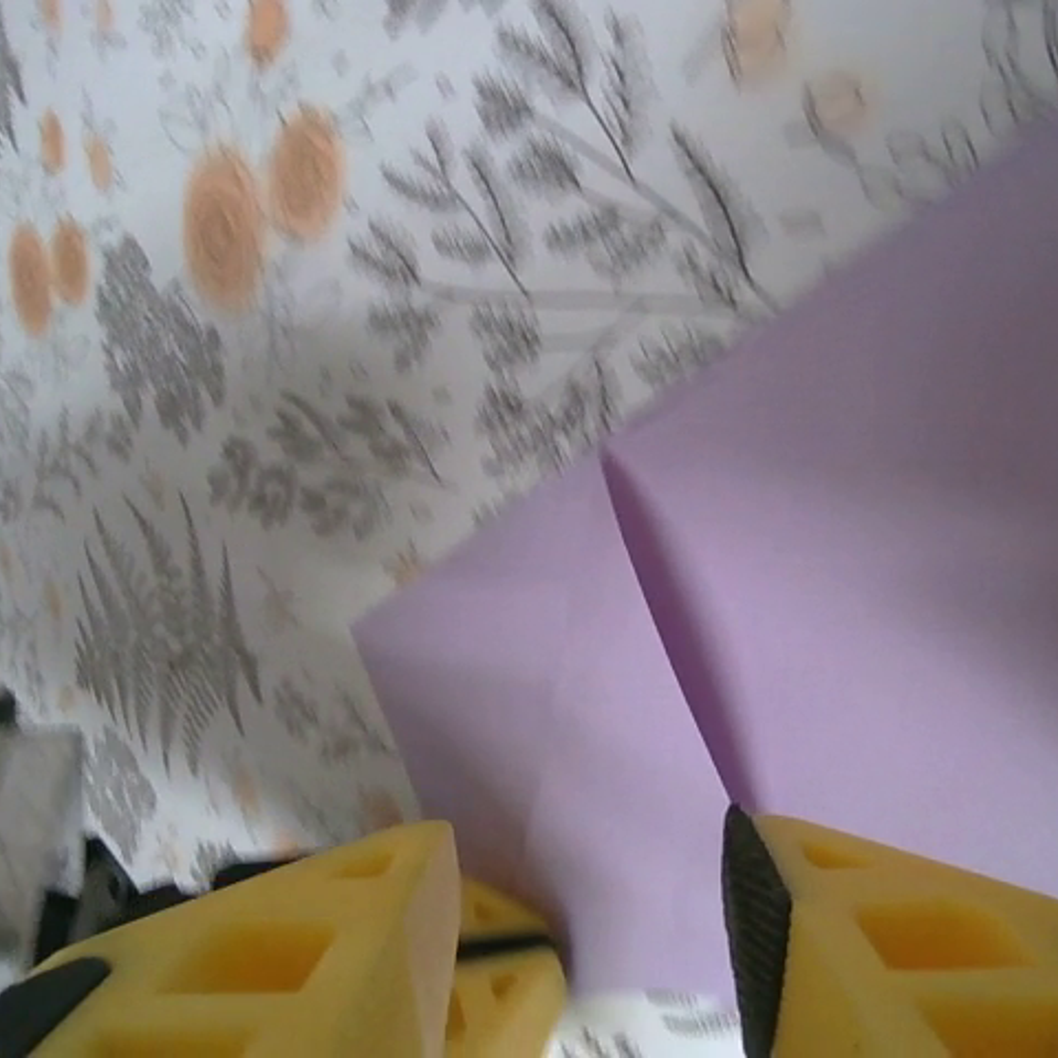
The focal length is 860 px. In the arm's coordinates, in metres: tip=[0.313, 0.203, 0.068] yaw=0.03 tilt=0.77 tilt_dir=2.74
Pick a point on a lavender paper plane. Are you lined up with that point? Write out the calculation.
Lavender paper plane: at (929, 574)
Going straight down, the gripper lands at: (830, 710)
Gap right in the picture ~ 0.015 m
Gap up in the picture ~ 0.025 m
Picture right, in the arm's axes = (cos(yaw), sin(yaw)) = (cos(0.03), sin(0.03)) = (1.000, 0.030)
Picture up, in the arm's axes = (-sin(yaw), cos(yaw)) = (-0.030, 1.000)
Move = gap right * picture right + gap up * picture up = 0.015 * (1.000, 0.030) + 0.025 * (-0.030, 1.000) = (0.014, 0.025) m
New position = tip + move = (0.313, 0.203) + (0.014, 0.025) = (0.327, 0.228) m
Length of the move = sqrt(0.014**2 + 0.025**2) = 0.029 m
Lined up (within 0.02 m)? 0.029 >= 0.02, so no
